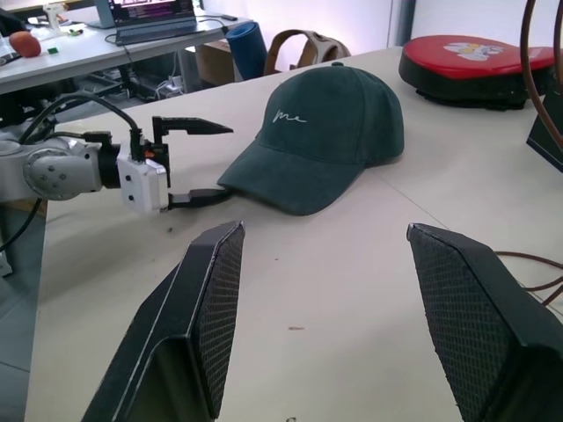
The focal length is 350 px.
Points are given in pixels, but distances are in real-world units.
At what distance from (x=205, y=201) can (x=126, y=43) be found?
1.117 metres

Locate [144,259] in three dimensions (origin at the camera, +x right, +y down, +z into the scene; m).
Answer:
(-0.139, 0.053, 0.368)

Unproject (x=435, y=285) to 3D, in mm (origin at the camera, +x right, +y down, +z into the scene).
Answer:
(39, 19, 86)

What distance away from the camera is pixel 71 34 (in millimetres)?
1391

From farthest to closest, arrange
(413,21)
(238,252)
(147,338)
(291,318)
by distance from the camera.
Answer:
(413,21) → (291,318) → (238,252) → (147,338)

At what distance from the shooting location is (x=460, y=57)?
0.591m

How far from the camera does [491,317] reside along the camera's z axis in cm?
6.2

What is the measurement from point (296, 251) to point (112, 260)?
196mm

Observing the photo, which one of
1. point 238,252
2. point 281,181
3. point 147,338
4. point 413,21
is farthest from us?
point 413,21

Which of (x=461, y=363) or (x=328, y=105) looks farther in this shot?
(x=328, y=105)

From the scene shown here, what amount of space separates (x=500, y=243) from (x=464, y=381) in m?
0.342

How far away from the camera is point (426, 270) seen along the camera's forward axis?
92 millimetres

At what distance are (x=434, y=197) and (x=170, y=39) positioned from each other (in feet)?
3.959

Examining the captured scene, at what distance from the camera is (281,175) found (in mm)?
420

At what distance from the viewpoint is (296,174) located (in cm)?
42.3

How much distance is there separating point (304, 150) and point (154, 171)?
0.624 ft

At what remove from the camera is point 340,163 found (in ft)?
1.479

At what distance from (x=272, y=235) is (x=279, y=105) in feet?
0.563

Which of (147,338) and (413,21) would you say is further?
(413,21)

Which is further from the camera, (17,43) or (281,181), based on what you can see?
(17,43)

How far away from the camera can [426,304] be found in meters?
0.092

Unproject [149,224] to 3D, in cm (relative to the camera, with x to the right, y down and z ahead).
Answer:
(-14.9, 1.7, 41.0)

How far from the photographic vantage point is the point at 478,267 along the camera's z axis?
0.070m
